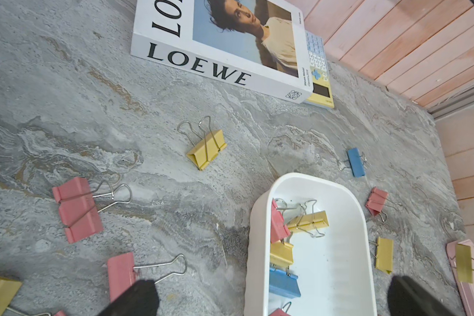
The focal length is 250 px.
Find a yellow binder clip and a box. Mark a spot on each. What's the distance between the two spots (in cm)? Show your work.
Yellow binder clip: at (206, 149), depth ~ 30.0 cm
Box: at (214, 27), depth ~ 34.0 cm
Difference across the image ~ 15.7 cm
Depth difference = 34.0 - 30.0 = 4.0 cm
Total distance = sqrt(difference across the image**2 + depth difference**2) = sqrt(15.7**2 + 4.0**2) = 16.2 cm
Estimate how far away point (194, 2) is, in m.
0.334
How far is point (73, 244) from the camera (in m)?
0.222
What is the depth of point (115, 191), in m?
0.251
